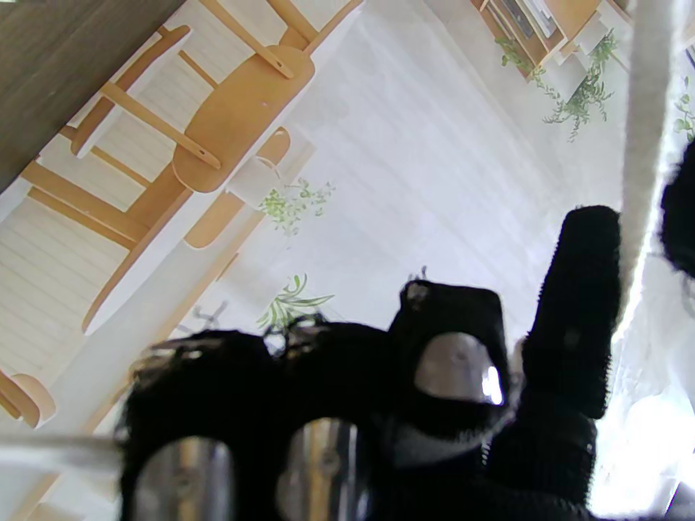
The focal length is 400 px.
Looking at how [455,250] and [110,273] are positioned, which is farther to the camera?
[455,250]

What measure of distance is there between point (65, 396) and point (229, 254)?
18.3 cm

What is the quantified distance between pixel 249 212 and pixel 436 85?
26.8 centimetres

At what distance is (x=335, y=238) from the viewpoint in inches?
17.76

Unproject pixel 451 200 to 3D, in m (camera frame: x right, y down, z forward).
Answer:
(0.131, -0.075, 0.492)

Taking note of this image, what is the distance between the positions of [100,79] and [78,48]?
61 millimetres

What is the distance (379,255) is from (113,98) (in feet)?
0.982

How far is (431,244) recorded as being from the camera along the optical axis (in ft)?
1.610

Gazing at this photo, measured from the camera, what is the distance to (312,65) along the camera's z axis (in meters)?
0.392

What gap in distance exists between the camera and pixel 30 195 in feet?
1.086

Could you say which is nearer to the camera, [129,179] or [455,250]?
[129,179]

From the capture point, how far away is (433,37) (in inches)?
18.28

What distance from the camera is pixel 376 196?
1.528 ft

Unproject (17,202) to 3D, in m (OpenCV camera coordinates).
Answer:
(-0.265, -0.046, 0.329)

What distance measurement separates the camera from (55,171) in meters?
0.334

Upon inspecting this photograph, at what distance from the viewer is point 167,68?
355 mm

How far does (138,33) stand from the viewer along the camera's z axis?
0.310 metres

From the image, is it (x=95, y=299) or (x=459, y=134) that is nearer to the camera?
(x=95, y=299)

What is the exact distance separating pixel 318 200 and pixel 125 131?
18.8 cm

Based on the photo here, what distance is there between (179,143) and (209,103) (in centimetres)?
4.5

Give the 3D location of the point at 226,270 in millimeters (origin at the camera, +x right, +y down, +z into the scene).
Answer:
(-119, 11, 396)
